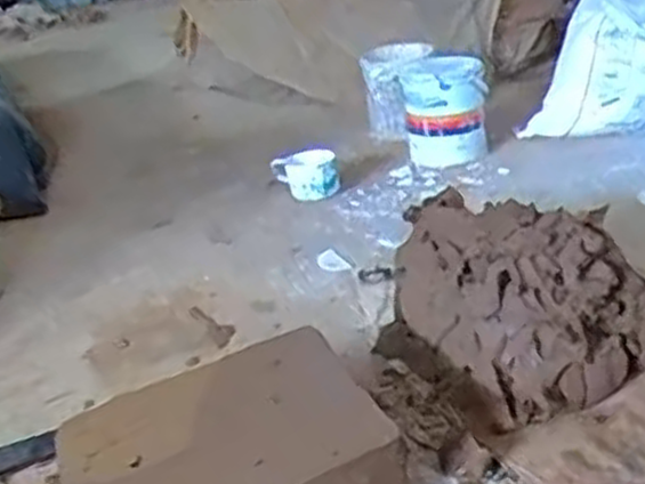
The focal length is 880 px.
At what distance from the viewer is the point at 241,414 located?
933 mm

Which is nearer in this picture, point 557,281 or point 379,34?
point 557,281

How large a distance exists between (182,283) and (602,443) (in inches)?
31.03

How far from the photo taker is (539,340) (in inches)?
39.15

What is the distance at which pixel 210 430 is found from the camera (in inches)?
36.22

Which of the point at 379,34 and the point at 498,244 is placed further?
the point at 379,34

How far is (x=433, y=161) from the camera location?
1.832 metres

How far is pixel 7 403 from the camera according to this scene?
1231 millimetres

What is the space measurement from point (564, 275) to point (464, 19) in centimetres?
132.8

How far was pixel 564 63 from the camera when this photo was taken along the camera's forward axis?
1.820m

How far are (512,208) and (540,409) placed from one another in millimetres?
240

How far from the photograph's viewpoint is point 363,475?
84.8cm

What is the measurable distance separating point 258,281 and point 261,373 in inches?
19.61

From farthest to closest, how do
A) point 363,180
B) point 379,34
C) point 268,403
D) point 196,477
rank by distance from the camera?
1. point 379,34
2. point 363,180
3. point 268,403
4. point 196,477

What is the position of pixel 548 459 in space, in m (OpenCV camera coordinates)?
(0.257, 0.248, 0.971)

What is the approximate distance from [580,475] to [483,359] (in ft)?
0.596

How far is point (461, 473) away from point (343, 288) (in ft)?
1.631

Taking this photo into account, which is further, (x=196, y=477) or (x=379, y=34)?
(x=379, y=34)

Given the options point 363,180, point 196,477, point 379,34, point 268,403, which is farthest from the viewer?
point 379,34

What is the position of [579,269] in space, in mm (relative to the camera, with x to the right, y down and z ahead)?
(294, 31, 991)

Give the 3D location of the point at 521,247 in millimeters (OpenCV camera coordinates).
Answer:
(231, 5, 1014)

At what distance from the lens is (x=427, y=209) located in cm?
112.5

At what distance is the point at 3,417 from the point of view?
1.218 metres
